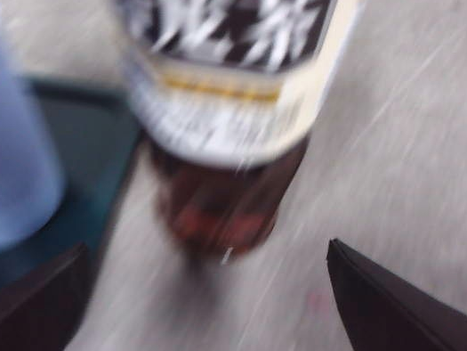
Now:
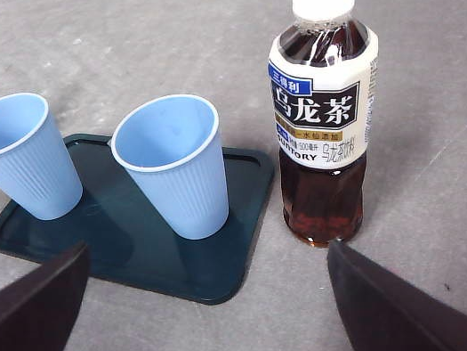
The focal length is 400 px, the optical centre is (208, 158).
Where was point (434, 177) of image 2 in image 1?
[377, 145]
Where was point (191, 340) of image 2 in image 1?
out of view
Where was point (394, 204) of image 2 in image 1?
[322, 186]
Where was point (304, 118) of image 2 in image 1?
[186, 39]
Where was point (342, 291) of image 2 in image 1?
on the gripper
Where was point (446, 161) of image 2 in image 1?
[392, 121]
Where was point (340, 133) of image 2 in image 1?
[277, 86]
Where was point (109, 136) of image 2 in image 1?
out of view
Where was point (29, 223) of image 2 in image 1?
out of view
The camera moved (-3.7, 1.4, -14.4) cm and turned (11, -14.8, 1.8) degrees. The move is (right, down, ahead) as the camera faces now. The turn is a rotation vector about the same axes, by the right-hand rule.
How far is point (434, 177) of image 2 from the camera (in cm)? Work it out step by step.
In image 1: (377, 145)
Lens distortion: small
With the camera's turn undone = (377, 145) rotated by (-11, 14.8, -1.8) degrees = (521, 219)
Disparity in x = 521 - 434 = 87 px
Pixels from centre = 521 - 208 = 313 px
Depth = (focal length * move right - pixels from centre * move ahead) / disparity = (400 * (-3.7) - 313 * (-14.4)) / 87 = (-1480 - (-4507.2)) / 87 = 3027.2 / 87 = 34.8 cm
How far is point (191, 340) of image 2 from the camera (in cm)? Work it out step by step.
In image 1: out of view, so can't triangulate
Estimated depth ~ 29.4 cm
